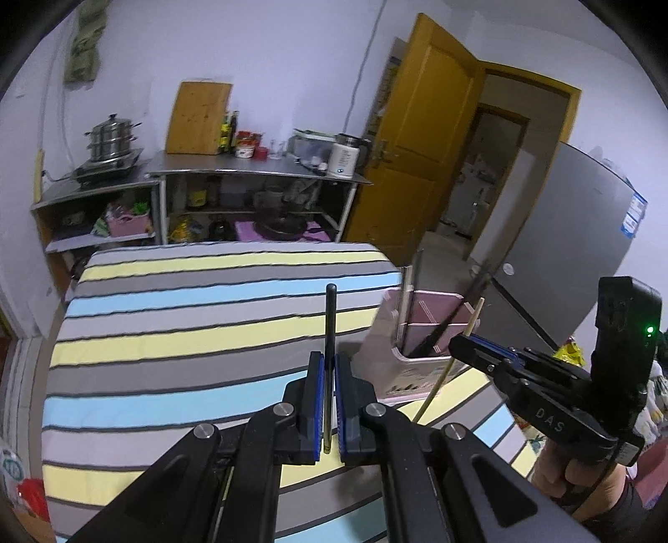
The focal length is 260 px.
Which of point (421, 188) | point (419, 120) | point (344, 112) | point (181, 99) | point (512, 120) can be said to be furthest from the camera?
point (512, 120)

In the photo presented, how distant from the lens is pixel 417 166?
1558 millimetres

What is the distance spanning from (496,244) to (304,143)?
240.1 cm

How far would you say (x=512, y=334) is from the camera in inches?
37.97

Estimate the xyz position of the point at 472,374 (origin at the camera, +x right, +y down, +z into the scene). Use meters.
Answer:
(0.276, 0.161, 0.427)

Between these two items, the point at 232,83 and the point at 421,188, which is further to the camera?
the point at 421,188

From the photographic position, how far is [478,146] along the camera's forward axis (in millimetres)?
2766

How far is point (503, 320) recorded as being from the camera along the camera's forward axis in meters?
1.013

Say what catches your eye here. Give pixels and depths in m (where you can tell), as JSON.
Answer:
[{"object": "grey fridge", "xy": [585, 234]}, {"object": "black chopstick", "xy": [331, 318]}, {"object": "striped cloth", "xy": [188, 334], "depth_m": 0.346}]

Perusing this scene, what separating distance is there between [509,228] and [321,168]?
228.3cm

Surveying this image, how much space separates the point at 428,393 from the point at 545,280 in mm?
903

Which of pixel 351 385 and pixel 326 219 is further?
pixel 326 219

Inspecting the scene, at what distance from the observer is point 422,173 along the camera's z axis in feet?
5.309

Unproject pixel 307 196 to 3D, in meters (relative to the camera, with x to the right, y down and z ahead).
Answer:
(-0.149, -0.601, 1.527)

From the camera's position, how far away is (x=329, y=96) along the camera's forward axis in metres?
1.304

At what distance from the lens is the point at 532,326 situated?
2.868 feet

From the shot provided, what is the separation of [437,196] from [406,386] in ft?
6.377

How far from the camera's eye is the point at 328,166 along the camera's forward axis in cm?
127.2
